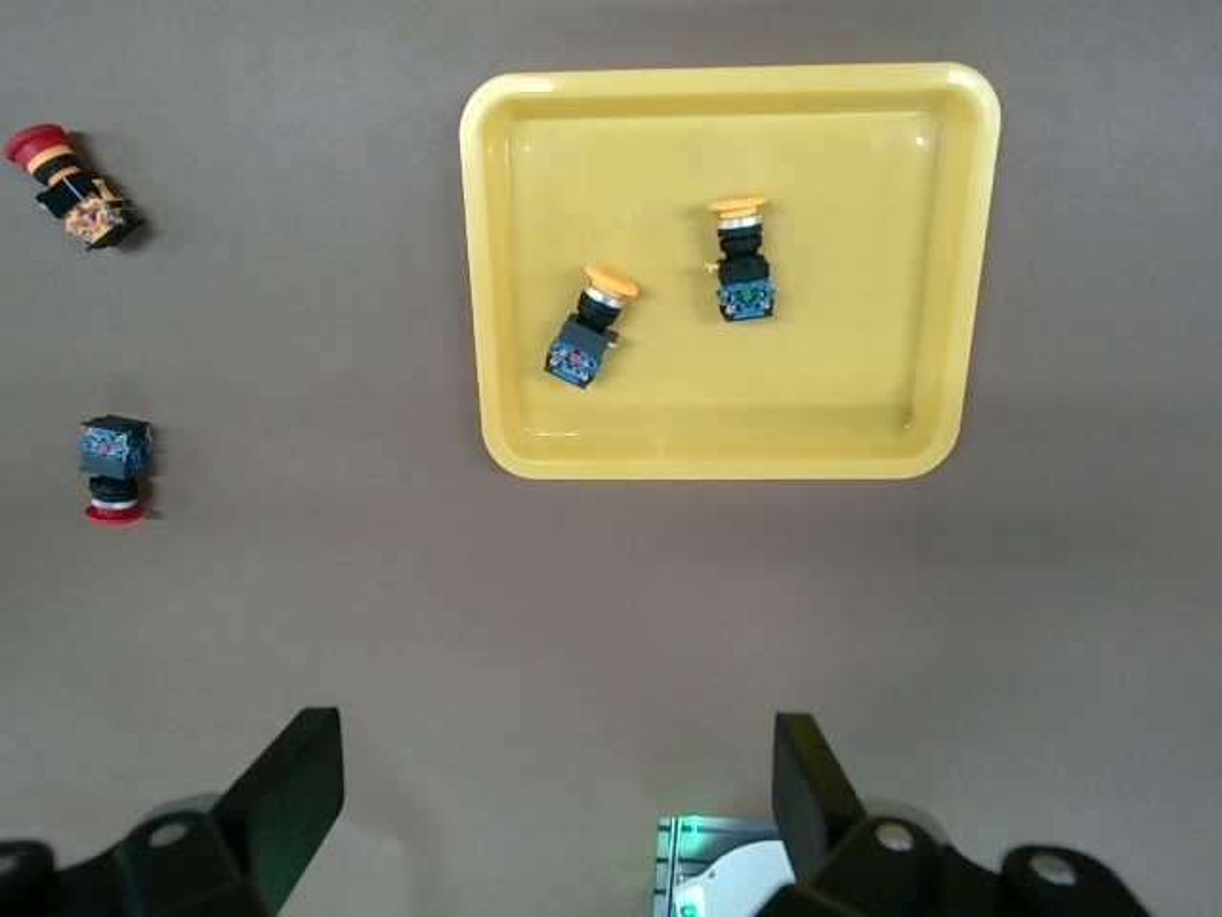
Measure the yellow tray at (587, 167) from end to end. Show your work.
True span ≈ 33.1 cm
Edge pixels: (470, 270), (978, 270)
Span in the image = 978 − 470 = 508 px
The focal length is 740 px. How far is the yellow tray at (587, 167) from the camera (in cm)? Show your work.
Depth = focal length × true span ÷ span in the image = 740 × 33.1 ÷ 508 = 48.2 cm
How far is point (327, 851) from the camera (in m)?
0.700
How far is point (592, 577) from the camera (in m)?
0.590
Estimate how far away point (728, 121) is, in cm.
47.7
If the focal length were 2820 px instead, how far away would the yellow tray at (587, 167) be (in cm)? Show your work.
Depth = focal length × true span ÷ span in the image = 2820 × 33.1 ÷ 508 = 183.7 cm
